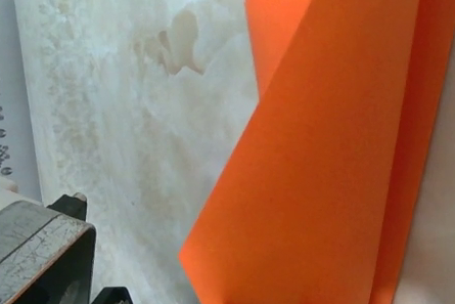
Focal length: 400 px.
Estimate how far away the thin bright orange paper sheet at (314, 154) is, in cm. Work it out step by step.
True span ≈ 4.1 cm
Endpoints: (243, 135), (419, 182)
Span in pixels = √((419 − 243)² + (182 − 135)²) = 182 px
Distance from the camera = focal length × true span / span in pixels = 400 × 4.1 / 182 = 9.0 cm
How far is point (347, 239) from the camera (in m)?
0.089
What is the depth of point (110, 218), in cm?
31.6
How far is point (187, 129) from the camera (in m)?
0.184
